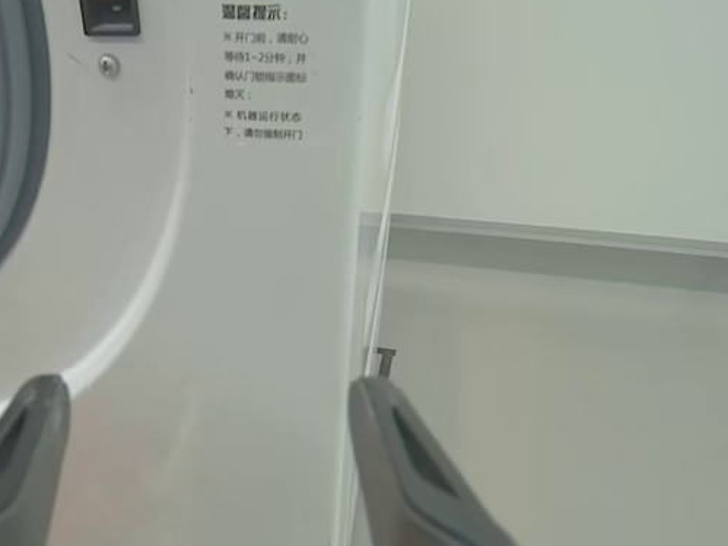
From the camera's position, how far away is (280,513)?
1.107 ft

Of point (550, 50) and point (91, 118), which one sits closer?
point (91, 118)

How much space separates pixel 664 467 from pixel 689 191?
31.7 centimetres

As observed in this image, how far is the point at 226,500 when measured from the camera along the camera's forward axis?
337mm

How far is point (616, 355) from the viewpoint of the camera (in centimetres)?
82.0

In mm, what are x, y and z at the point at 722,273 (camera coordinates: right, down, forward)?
(407, 5, 964)

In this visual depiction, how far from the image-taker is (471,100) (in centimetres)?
82.1

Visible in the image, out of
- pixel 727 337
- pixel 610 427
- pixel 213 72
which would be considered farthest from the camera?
pixel 727 337

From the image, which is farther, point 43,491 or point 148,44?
point 148,44

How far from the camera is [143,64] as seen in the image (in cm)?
24.1

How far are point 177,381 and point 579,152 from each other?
647mm

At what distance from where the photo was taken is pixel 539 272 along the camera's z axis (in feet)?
3.10

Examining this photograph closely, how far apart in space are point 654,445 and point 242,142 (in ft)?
1.94

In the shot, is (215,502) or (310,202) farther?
(215,502)

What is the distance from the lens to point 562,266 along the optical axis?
3.148ft

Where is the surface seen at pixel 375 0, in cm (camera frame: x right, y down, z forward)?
(0.2, -7.8, 22.0)

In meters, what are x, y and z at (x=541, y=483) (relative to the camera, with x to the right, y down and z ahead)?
(0.146, 0.181, 0.653)

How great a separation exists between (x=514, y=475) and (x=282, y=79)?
1.687 feet

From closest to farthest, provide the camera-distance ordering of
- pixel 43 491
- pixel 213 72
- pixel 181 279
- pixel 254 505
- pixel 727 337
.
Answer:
pixel 43 491, pixel 213 72, pixel 181 279, pixel 254 505, pixel 727 337

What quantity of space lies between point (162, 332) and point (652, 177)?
0.69 metres

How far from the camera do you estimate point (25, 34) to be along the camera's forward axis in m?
0.24

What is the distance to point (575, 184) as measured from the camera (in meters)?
0.87

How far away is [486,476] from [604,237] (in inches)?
14.33
